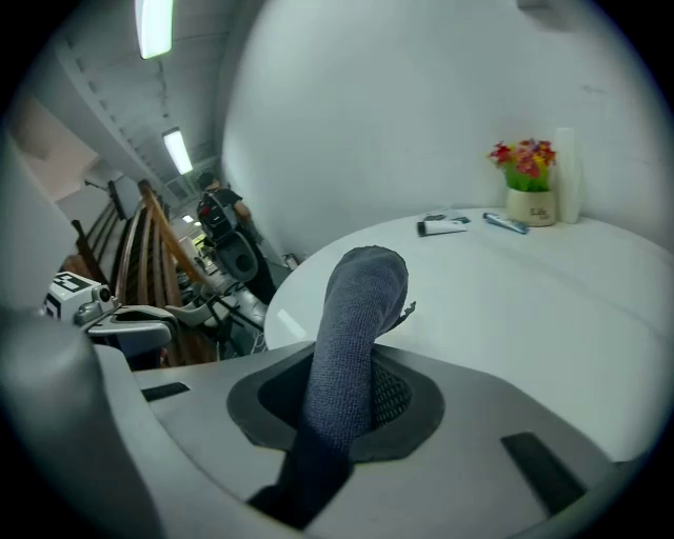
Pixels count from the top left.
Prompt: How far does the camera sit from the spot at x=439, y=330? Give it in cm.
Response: 17.3 centimeters

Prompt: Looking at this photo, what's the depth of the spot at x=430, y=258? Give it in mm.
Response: 297 millimeters

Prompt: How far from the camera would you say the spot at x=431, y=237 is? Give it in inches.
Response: 14.1 inches

